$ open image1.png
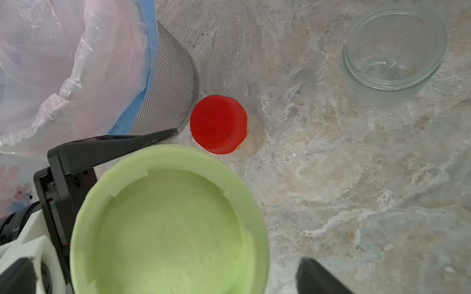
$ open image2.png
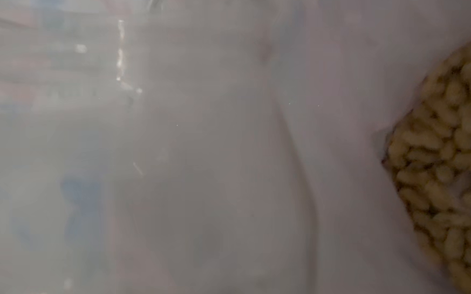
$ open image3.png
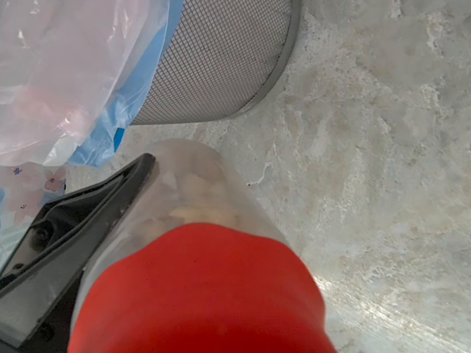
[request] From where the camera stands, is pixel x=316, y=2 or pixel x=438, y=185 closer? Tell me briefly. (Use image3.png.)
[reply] That would be pixel x=438, y=185.
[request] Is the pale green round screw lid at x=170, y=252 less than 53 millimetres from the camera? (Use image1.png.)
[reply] no
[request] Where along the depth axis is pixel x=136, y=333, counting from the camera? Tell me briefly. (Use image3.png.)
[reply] 73 millimetres or so.
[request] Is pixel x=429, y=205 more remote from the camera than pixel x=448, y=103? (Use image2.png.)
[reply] yes
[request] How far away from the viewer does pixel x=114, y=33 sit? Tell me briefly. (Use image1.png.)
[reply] The camera is 242 millimetres from pixel x=114, y=33.
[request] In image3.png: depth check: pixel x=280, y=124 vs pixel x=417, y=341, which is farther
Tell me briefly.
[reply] Pixel x=280, y=124 is the farther one.
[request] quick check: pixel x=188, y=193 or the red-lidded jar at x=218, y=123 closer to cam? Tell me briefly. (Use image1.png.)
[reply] Pixel x=188, y=193 is nearer.
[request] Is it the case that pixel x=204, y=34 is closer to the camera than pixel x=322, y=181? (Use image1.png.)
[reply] no
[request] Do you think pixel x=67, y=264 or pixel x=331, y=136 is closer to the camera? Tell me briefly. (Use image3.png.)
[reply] Looks like pixel x=67, y=264.
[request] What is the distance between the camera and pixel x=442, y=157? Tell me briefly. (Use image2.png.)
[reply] 328 millimetres, roughly.
